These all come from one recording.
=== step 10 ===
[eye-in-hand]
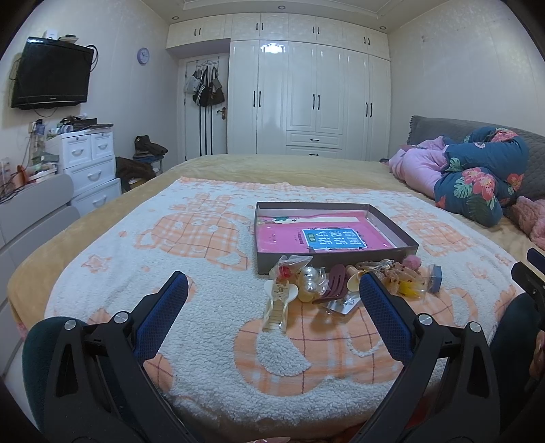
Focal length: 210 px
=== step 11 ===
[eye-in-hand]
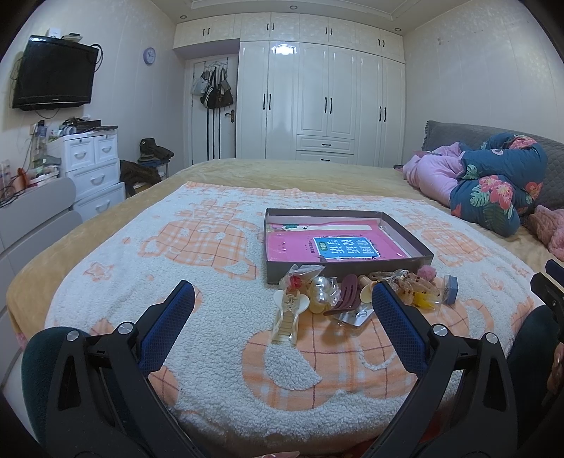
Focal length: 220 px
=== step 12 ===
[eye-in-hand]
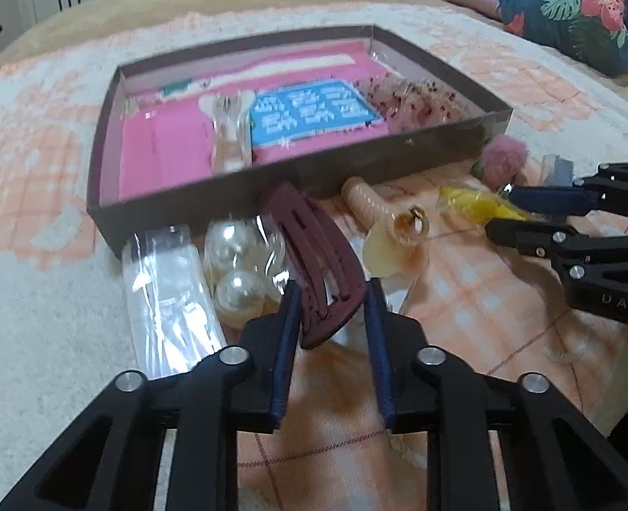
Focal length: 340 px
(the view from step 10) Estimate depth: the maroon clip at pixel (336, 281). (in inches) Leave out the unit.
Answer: 10.5
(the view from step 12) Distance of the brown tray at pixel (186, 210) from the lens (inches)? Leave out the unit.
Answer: 6.7
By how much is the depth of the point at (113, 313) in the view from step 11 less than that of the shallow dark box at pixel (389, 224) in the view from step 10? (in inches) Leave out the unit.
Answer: 9.3
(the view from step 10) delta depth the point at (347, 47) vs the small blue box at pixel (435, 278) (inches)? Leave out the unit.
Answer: 74.1
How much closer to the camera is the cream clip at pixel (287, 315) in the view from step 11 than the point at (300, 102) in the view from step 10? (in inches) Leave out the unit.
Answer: 89.5
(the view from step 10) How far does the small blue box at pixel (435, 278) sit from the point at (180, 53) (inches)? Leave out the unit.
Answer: 148.4
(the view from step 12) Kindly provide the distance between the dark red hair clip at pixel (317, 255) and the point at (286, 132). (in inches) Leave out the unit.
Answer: 5.7
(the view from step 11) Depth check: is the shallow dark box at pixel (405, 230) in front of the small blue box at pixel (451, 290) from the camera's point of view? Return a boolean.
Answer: false
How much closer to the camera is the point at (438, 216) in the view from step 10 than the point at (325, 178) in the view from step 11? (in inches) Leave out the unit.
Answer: 21.2
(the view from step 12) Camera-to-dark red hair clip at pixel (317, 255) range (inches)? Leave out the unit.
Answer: 5.5
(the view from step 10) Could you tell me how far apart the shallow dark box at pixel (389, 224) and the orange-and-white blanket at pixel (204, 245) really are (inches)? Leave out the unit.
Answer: 15.7
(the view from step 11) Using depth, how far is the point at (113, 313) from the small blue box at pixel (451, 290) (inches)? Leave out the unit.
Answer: 18.4
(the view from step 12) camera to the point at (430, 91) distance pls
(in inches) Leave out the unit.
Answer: 9.7
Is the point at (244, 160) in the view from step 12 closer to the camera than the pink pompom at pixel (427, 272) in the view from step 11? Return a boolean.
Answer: true
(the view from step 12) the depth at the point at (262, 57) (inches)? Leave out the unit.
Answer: 12.8
